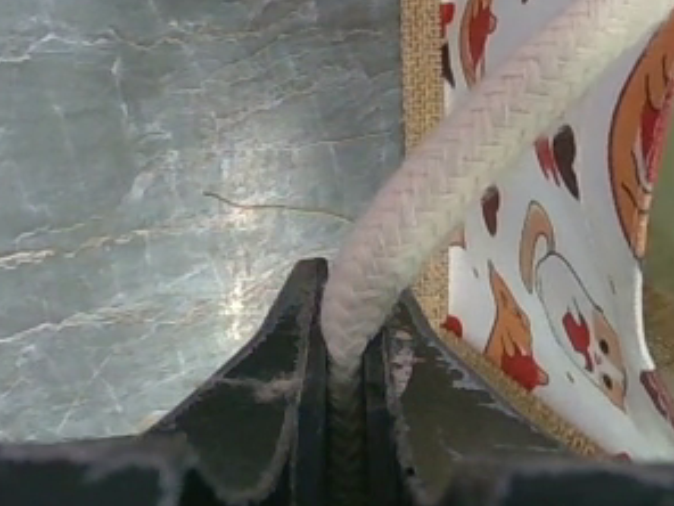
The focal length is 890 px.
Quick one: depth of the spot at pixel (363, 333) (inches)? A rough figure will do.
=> 4 inches or so.
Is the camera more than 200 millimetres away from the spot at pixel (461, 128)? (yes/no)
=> No
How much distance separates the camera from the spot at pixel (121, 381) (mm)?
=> It's 287 millimetres away.
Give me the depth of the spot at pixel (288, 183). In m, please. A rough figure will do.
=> Roughly 0.28 metres from the viewpoint.
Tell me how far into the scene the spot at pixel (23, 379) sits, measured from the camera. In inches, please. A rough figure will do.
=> I'd estimate 11 inches.
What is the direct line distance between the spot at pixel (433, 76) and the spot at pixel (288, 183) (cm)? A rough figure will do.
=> Around 6 centimetres, point to point.
